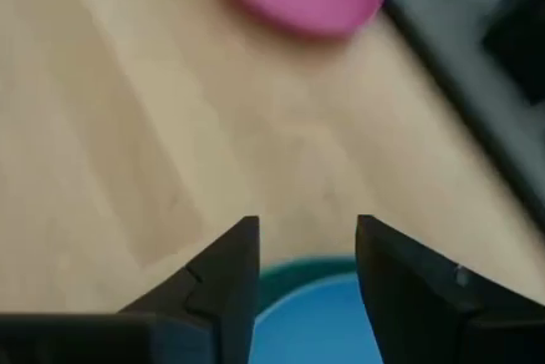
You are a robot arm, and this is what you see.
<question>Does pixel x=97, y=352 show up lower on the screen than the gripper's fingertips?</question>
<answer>yes</answer>
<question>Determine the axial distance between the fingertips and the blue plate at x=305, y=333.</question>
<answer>10.5 cm</answer>
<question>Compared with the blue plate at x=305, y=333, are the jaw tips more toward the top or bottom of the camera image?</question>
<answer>top</answer>
